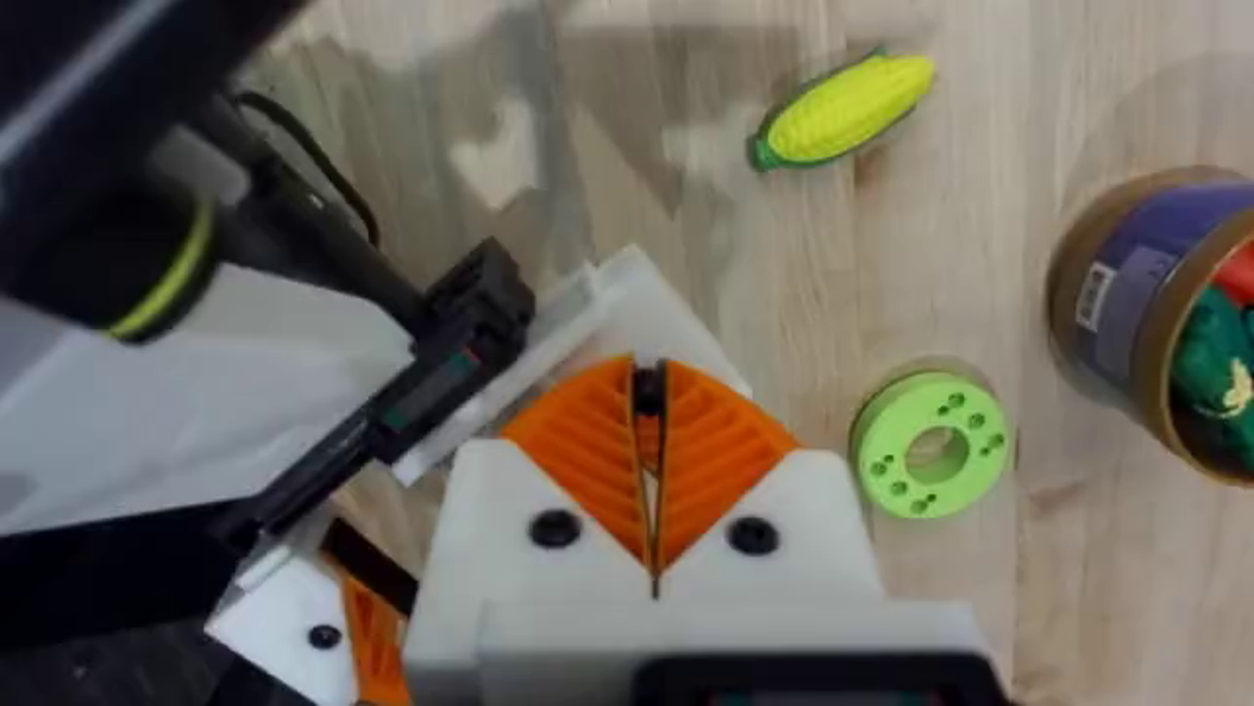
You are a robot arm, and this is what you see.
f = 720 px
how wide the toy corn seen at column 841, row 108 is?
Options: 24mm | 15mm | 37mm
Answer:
37mm
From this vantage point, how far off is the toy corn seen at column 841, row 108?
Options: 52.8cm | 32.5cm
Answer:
32.5cm
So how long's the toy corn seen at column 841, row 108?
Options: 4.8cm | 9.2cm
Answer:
9.2cm
